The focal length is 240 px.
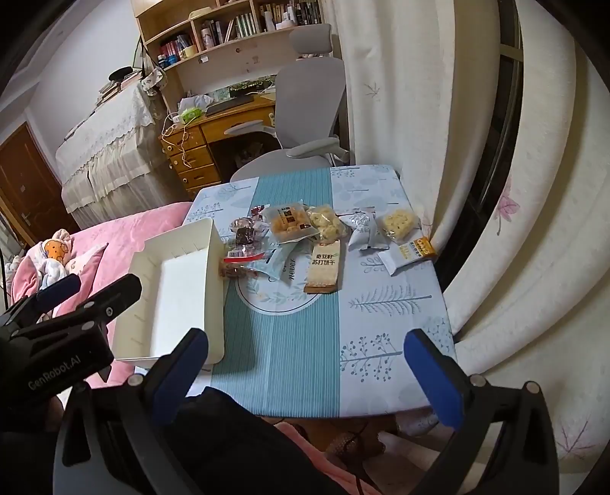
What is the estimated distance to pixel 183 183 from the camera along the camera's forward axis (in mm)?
1605

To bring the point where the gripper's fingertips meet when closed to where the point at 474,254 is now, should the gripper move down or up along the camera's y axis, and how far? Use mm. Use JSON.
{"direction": "up", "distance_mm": 47}

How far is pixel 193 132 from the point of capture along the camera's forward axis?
3.967 feet

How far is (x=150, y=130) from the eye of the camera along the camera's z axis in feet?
3.942

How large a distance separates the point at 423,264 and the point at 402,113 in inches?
15.75

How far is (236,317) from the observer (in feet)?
1.450

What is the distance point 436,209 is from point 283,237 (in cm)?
31.3

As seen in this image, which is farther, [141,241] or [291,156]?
[141,241]

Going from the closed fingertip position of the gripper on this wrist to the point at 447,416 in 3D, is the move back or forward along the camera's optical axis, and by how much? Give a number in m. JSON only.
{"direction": "back", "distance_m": 0.064}

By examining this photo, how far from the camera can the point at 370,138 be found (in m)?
0.647

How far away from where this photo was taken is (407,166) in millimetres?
522

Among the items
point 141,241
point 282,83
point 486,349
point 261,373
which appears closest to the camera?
point 486,349

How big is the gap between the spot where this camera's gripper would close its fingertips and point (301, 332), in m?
0.292

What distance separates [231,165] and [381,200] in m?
1.468

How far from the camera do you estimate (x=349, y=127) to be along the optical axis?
2.608 feet

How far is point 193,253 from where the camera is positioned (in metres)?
0.564

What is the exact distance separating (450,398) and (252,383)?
367 mm

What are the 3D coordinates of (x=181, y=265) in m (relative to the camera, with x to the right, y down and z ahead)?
(-0.323, 0.008, 0.547)

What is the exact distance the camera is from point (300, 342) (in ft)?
1.301

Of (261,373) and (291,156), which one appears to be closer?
(261,373)

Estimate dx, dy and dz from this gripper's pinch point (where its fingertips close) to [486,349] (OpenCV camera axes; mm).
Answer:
(252, 86, 110)

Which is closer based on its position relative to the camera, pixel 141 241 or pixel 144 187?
pixel 141 241

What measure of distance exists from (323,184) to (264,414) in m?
0.591

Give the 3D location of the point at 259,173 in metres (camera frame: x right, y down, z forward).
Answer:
(-0.235, -0.446, 1.101)

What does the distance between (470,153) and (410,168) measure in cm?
23.5

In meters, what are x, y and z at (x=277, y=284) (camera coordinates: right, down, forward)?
(-0.058, 0.046, 0.475)

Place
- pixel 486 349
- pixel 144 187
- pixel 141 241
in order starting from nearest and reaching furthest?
pixel 486 349 < pixel 141 241 < pixel 144 187
